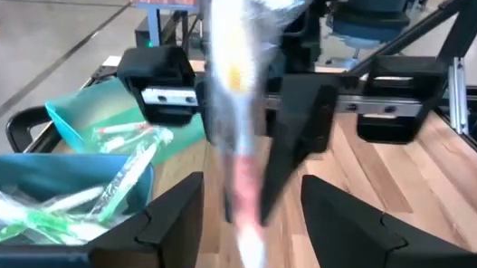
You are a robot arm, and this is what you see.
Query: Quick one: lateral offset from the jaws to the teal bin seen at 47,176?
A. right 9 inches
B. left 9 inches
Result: B.
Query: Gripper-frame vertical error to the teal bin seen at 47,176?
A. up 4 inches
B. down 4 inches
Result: B.
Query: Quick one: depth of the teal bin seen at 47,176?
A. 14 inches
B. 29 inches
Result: A.
